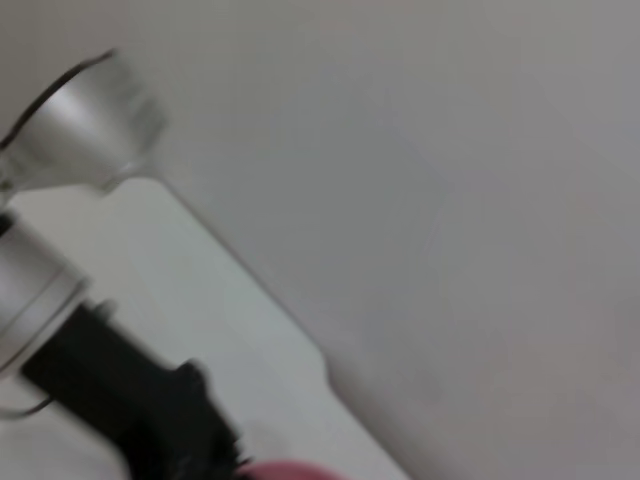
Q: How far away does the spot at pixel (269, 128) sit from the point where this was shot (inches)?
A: Around 23.0 in
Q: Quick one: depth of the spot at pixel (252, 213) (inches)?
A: Around 25.3 in
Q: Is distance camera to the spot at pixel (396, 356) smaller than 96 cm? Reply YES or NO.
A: YES
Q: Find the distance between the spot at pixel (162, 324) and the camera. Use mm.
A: Around 600 mm
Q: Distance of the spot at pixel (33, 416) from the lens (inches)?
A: Around 19.0 in
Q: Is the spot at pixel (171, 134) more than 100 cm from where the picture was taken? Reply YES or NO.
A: NO
